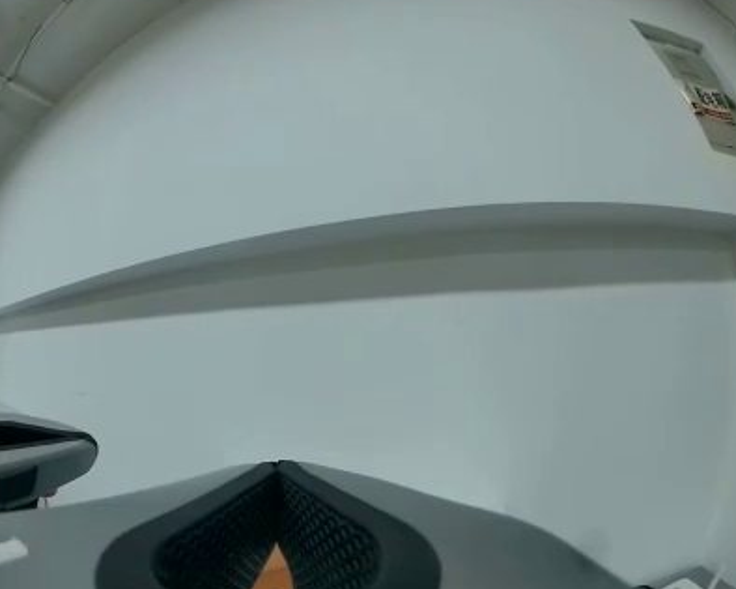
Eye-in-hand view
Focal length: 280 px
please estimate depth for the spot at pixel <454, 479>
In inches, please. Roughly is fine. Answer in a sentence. The spot at pixel <454, 479> is at a depth of 25 inches.
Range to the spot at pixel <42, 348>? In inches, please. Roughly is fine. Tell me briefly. The spot at pixel <42, 348> sits 37 inches from the camera.
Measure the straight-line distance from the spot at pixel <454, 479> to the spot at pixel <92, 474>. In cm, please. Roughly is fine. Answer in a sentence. The straight-line distance between the spot at pixel <454, 479> and the spot at pixel <92, 474> is 159 centimetres.
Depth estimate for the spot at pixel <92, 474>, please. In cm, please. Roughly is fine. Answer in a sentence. The z-distance from the camera to the spot at pixel <92, 474> is 77 centimetres.
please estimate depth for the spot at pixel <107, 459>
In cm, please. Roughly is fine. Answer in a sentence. From the viewpoint of this photo, the spot at pixel <107, 459> is 77 centimetres away.
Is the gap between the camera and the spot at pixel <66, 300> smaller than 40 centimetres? No
